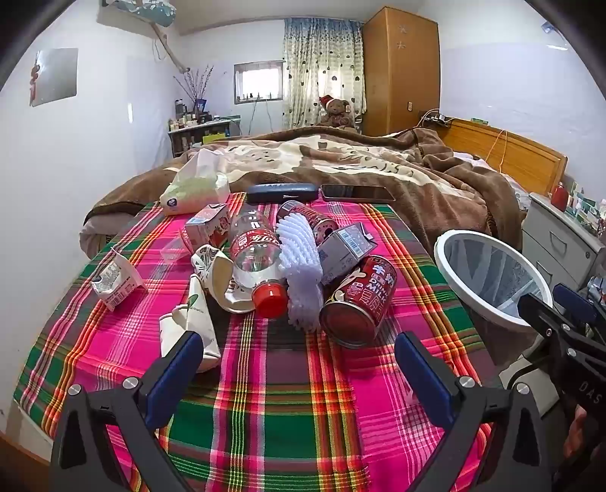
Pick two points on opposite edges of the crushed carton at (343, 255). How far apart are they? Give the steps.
Actual size ≈ 3.7 cm
Endpoints: (328, 237), (353, 267)
Size in the image = √((353 - 328)² + (267 - 237)²) = 39 px
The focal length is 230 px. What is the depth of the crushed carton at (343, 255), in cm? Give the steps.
Distance = focal length · actual size / size in the image = 230 · 3.7 / 39 = 21.8 cm
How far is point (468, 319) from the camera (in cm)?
20.8
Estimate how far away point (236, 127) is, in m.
2.20
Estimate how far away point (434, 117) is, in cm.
140.8
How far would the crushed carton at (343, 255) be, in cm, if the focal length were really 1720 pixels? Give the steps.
Distance = focal length · actual size / size in the image = 1720 · 3.7 / 39 = 163.2 cm
